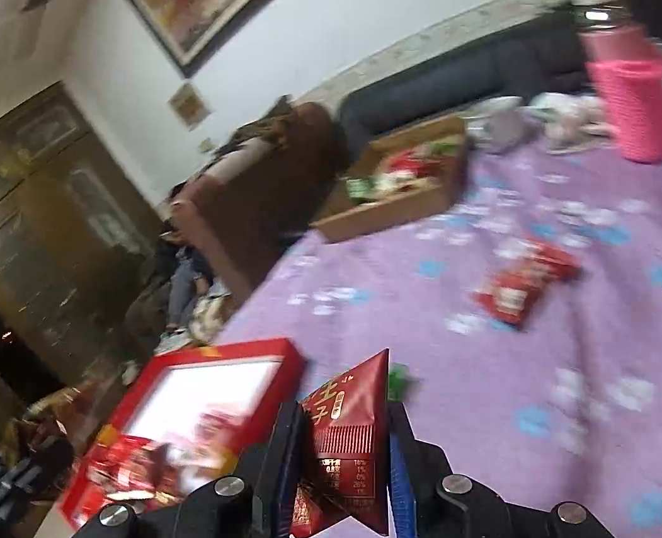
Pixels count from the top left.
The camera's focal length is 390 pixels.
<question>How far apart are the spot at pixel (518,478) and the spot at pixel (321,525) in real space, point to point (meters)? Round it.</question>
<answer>0.13 meters.</answer>
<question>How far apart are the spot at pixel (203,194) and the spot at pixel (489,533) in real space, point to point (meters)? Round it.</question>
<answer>1.49 meters.</answer>
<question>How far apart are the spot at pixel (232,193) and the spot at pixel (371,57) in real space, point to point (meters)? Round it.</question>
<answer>0.96 meters.</answer>
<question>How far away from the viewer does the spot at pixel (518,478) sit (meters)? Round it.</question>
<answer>0.17 meters.</answer>
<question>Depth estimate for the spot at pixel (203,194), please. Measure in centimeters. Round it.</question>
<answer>141 centimeters.</answer>
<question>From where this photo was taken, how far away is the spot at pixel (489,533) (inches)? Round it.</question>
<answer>2 inches.</answer>
